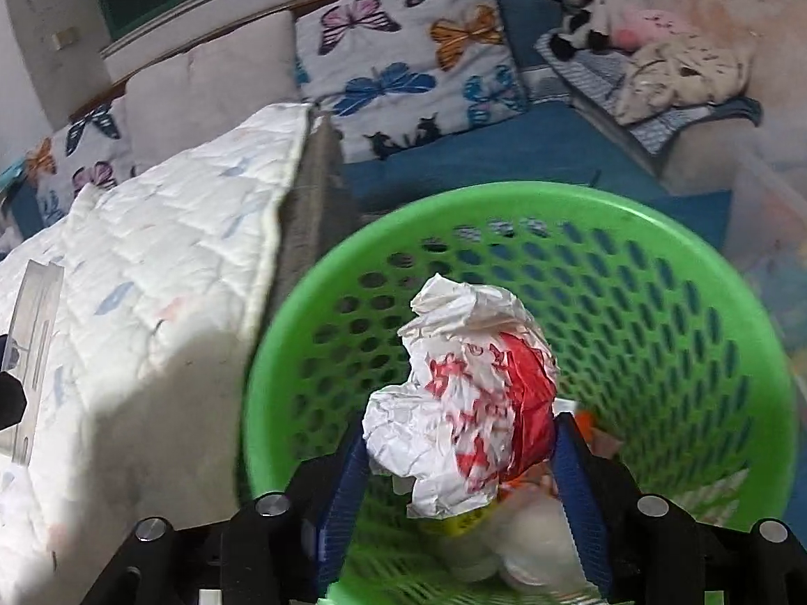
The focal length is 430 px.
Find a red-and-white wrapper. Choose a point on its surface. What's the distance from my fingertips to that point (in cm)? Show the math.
Where the fingertips would meet: pixel (464, 432), depth ≈ 12.9 cm
Red-and-white wrapper: pixel (470, 418), depth ≈ 9.6 cm
Forward = object depth - fingertip depth = 9.6 - 12.9 = -3.3 cm
Right of the fingertips ≈ 0.1 cm
Down from the fingertips ≈ -1.3 cm
Distance = √(forward² + right² + down²) = √((-3.3)² + 0.1² + (-1.3)²) = 3.5 cm
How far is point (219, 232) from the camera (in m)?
0.314
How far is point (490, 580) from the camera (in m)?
0.287
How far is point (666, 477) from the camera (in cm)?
26.5
